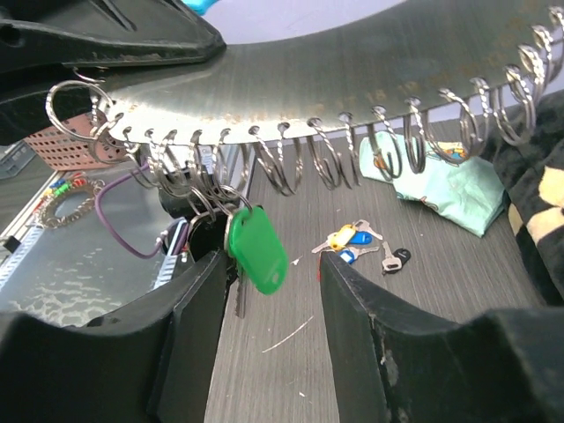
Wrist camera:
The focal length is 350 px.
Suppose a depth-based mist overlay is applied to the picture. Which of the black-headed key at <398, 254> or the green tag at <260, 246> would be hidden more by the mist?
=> the black-headed key
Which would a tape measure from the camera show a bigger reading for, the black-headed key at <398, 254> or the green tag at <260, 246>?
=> the black-headed key
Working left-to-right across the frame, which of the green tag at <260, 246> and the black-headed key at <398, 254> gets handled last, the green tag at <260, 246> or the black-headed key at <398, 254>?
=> the black-headed key
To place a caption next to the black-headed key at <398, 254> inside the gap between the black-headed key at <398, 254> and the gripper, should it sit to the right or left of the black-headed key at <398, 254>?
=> left
